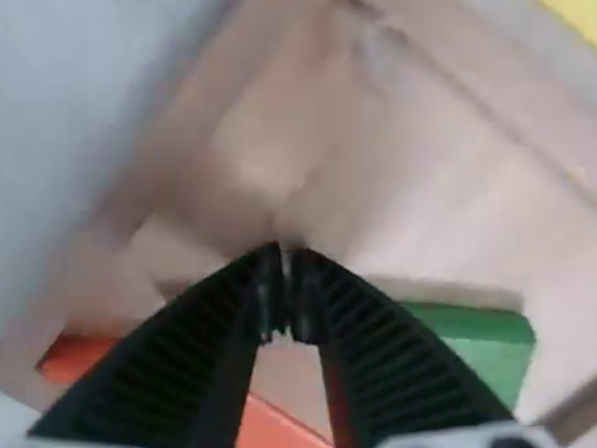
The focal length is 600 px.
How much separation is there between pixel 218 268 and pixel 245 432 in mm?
39

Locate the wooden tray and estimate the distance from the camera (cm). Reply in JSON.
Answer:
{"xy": [178, 135], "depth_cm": 10.3}

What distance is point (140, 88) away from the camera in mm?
107

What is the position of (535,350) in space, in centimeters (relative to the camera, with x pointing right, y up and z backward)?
(5.0, -2.7, -12.9)

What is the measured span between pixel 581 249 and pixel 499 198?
0.02 metres

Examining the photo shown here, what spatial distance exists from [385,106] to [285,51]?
0.02 metres

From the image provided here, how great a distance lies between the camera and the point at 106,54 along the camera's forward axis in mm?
104

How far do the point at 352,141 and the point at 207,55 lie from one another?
30 mm

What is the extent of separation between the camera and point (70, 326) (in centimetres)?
13.2

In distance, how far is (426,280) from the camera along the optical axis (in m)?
0.12

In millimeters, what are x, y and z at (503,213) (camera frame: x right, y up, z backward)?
(39, 2, -114)

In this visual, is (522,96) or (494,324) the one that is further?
(494,324)

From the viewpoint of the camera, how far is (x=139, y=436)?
3.26 inches

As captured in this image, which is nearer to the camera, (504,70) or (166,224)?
(504,70)

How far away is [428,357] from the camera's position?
9.5 centimetres

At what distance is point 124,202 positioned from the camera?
0.360 ft

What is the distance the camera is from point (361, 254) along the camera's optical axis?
120 mm
